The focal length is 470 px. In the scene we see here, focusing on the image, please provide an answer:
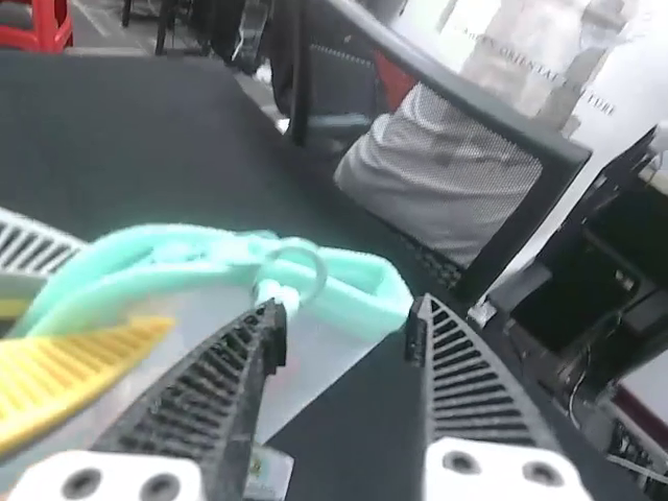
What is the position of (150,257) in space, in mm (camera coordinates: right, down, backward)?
(-45, 3, -121)

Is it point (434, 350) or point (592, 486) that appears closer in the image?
point (434, 350)

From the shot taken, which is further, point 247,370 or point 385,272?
point 385,272

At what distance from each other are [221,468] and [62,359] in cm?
5.4

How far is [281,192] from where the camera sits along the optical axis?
54.4 cm

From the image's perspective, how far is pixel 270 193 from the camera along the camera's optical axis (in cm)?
53.7

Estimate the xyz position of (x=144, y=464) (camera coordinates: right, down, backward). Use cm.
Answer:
(-2.8, 3.4, -7.4)

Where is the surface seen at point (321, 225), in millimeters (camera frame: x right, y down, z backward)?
(-5, -21, -525)

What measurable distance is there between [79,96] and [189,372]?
554mm

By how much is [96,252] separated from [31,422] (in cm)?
3.9

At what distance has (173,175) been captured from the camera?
1.650 ft

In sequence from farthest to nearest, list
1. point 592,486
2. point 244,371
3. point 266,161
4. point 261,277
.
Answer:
point 266,161 → point 592,486 → point 261,277 → point 244,371

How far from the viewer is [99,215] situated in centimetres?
42.8

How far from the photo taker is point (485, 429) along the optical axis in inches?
3.25

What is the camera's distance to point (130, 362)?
0.394ft

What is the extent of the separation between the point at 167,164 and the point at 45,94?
0.534 feet

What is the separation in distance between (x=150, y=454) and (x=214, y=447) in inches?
0.40

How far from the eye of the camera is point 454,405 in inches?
3.43

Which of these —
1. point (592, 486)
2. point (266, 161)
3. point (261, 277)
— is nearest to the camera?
point (261, 277)

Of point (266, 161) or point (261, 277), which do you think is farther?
point (266, 161)

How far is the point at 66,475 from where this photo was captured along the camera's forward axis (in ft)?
0.227

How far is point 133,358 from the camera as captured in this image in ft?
0.395
